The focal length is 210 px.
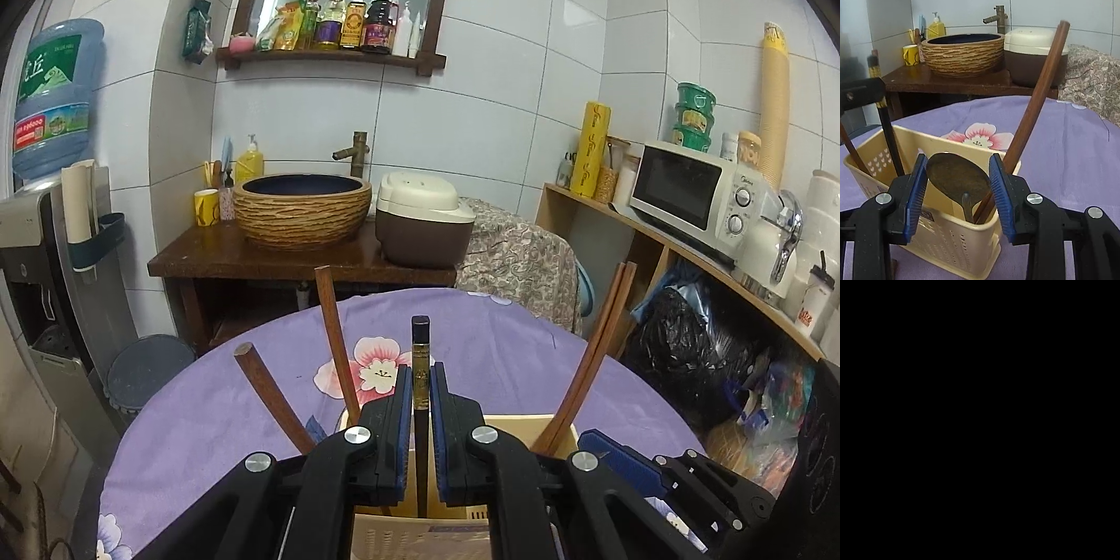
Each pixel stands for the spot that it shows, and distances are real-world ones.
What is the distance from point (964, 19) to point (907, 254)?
44.64 inches

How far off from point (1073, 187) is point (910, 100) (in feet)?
2.842

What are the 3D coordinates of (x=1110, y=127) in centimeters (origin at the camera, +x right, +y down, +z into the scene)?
(31.8, -1.6, 43.6)

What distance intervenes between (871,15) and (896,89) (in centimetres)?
38.0

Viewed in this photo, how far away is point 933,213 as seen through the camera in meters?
0.127

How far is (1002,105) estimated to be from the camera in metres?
0.525

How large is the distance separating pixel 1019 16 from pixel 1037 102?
1.036m

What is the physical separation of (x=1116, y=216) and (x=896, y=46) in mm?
1146

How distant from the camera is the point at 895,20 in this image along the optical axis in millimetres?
898

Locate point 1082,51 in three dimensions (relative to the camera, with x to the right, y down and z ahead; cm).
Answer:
(45.7, -36.3, 76.9)

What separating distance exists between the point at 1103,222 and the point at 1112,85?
727 mm

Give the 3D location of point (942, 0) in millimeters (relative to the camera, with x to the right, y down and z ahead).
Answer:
(-197, -776, 967)

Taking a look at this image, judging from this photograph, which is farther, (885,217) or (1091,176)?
(1091,176)

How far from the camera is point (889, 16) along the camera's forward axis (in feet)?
2.781

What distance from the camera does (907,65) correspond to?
40.87 inches

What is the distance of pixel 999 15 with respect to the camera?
35.10 inches

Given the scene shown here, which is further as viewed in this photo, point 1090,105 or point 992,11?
point 992,11

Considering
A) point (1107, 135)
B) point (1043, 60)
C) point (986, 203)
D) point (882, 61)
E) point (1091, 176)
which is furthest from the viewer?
point (882, 61)

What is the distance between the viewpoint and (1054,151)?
39.5 cm

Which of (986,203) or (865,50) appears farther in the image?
(865,50)

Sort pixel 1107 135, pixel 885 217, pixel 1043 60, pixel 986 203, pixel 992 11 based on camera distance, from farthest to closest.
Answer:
pixel 992 11
pixel 1043 60
pixel 1107 135
pixel 986 203
pixel 885 217

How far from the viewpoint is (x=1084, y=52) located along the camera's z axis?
741 mm

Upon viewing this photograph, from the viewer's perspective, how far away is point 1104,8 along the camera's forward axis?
0.813 metres
